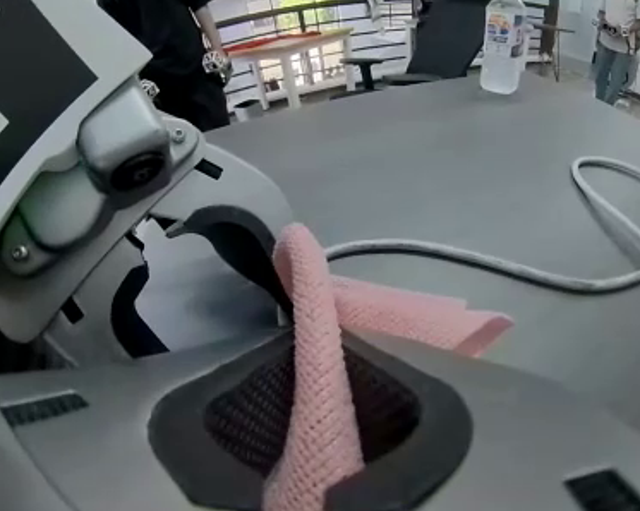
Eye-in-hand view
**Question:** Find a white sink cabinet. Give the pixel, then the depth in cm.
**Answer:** Not in the image.

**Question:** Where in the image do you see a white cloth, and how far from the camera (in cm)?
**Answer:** Not found.

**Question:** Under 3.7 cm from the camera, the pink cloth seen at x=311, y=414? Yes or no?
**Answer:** No.

